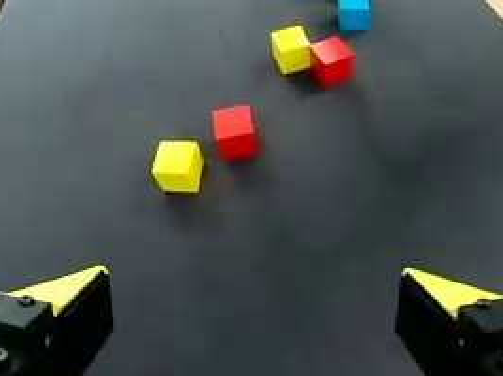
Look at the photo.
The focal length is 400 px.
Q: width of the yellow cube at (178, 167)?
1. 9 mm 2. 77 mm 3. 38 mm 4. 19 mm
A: 3
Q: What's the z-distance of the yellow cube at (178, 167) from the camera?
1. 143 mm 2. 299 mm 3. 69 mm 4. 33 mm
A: 2
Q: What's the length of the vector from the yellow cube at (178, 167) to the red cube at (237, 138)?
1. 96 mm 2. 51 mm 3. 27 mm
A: 2
